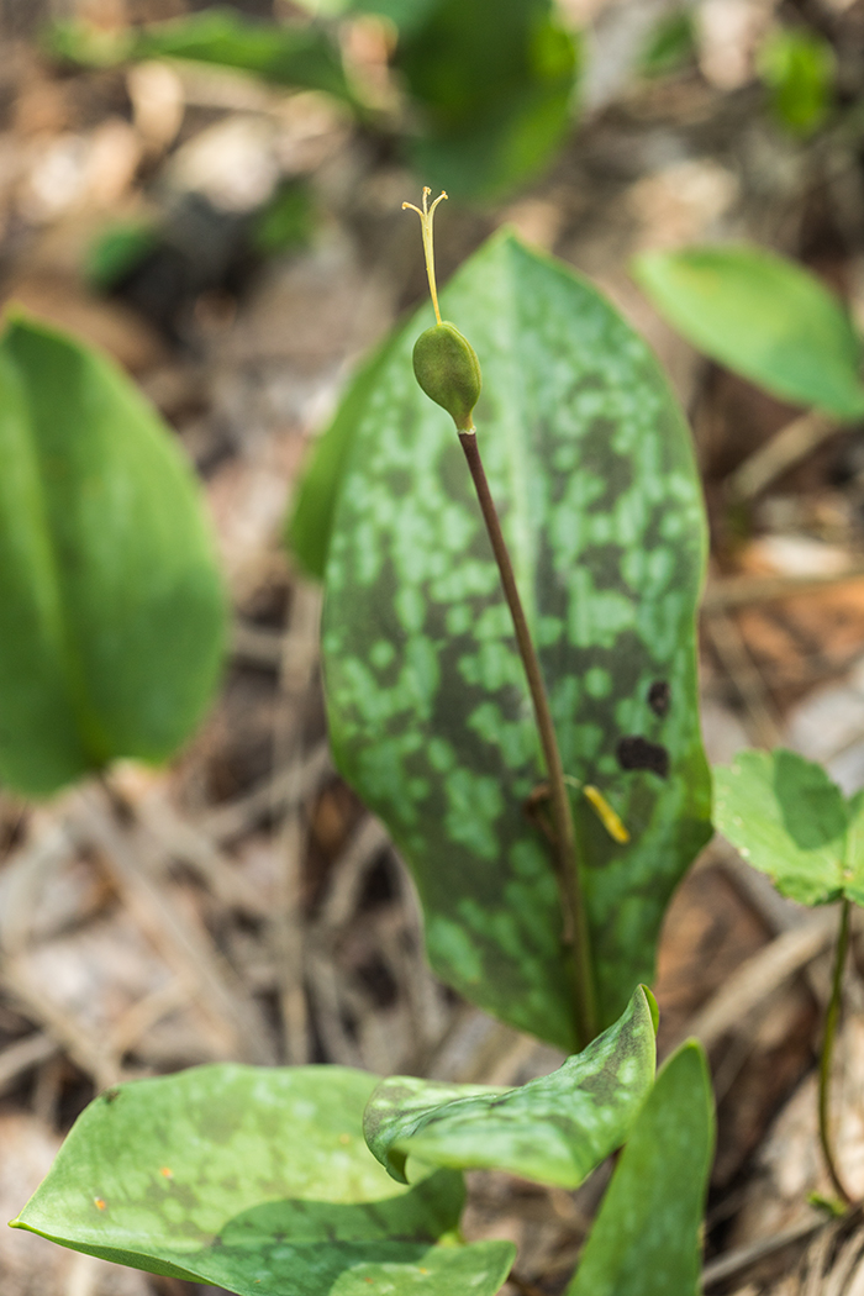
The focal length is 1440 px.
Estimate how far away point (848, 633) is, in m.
0.313
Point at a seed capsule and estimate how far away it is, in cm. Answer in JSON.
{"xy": [448, 372], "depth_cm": 16.5}
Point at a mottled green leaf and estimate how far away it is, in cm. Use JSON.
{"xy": [583, 620], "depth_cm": 23.0}
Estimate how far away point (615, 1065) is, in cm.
17.7
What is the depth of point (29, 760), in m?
0.292
